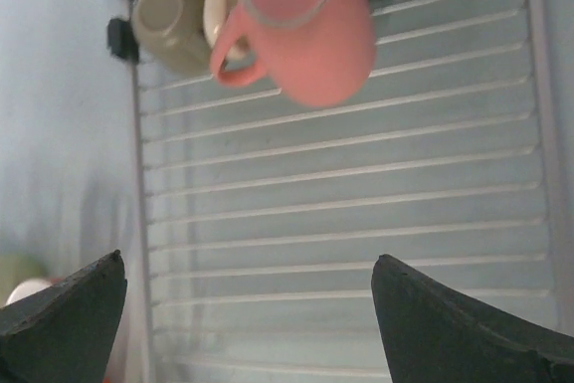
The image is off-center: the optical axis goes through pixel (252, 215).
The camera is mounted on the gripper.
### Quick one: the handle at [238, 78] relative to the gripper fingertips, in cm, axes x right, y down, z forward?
(-0.9, -11.9, 16.9)

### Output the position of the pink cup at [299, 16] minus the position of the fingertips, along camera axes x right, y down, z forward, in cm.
(2.7, -12.3, 7.9)

